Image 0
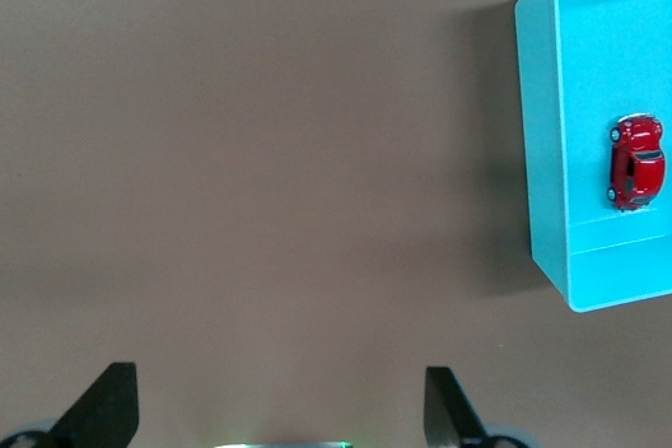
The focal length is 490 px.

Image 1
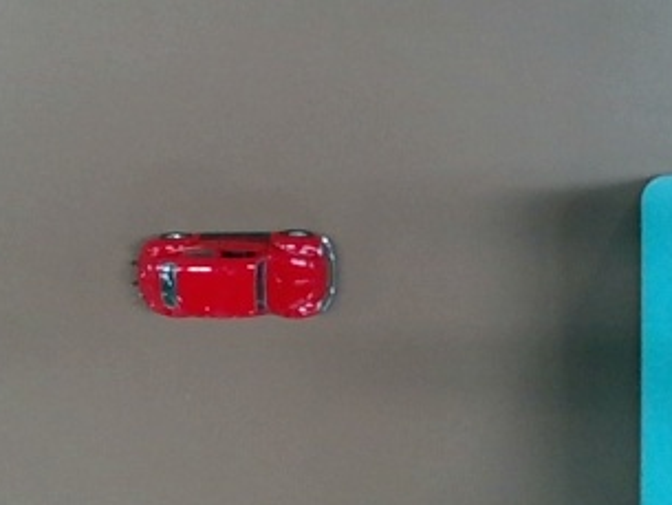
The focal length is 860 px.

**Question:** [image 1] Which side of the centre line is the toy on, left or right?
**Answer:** left

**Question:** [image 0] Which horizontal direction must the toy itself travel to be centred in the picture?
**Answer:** left

